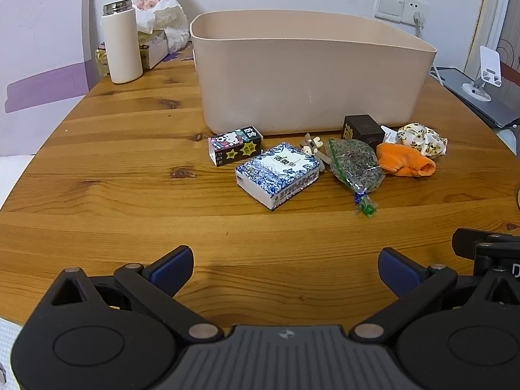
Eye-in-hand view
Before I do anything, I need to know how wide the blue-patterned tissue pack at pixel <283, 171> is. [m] I'd put it at 0.064 m.
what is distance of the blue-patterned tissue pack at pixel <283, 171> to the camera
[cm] The camera is 24.1 cm from the blue-patterned tissue pack at pixel <283, 171>.
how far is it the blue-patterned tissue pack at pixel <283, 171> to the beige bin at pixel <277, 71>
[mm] Roughly 95 mm.
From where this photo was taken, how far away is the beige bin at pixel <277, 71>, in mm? Looks like 252 mm.
